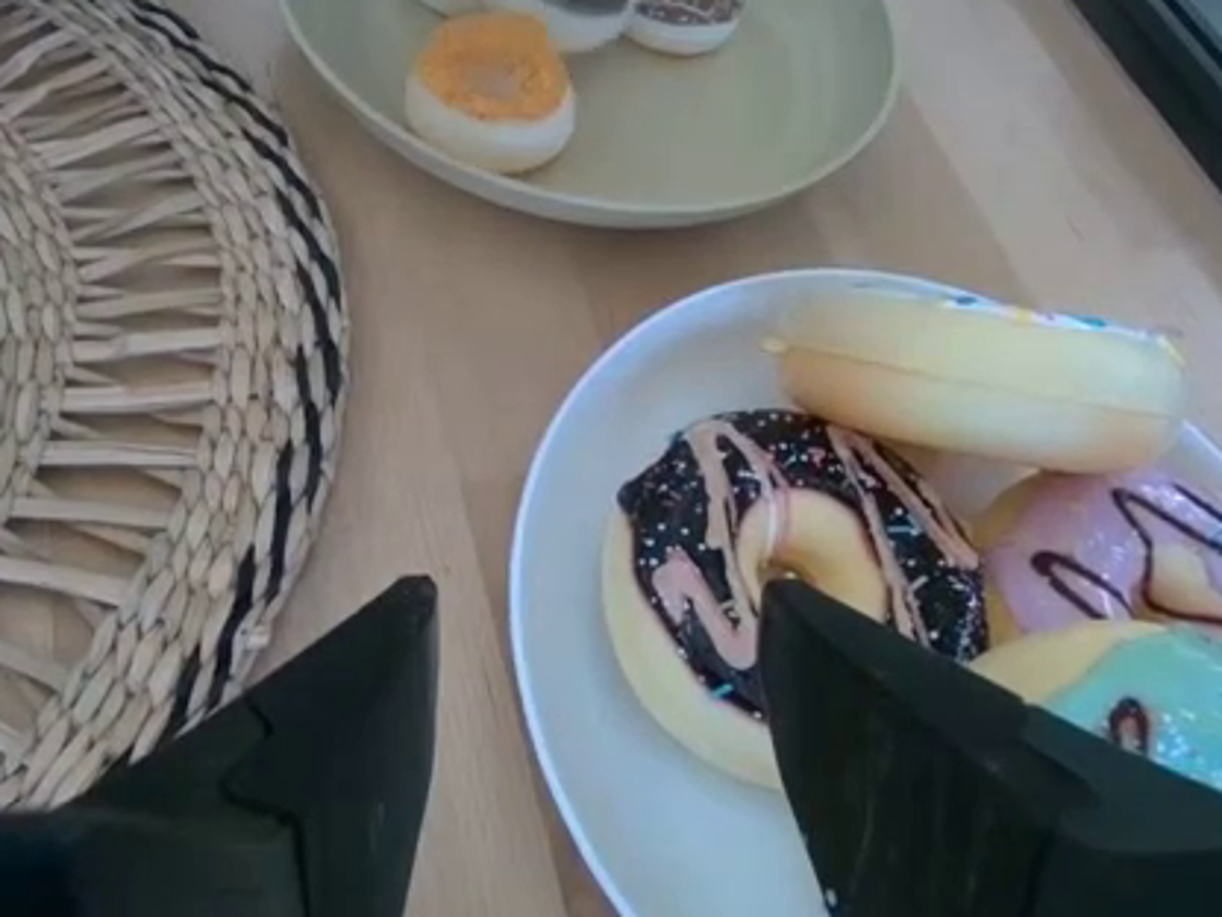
Operator: After applying np.flipud to the image, which would appear higher, the light blue donut at x=1161, y=727 or the pale yellow donut at x=979, y=374?
A: the pale yellow donut
B: the light blue donut
Robot: B
Operator: Measuring in pixels up from the bottom edge of the photo, is the light blue donut at x=1161, y=727 at a lesser height than the pale yellow donut at x=979, y=374?
A: yes
B: no
Robot: A
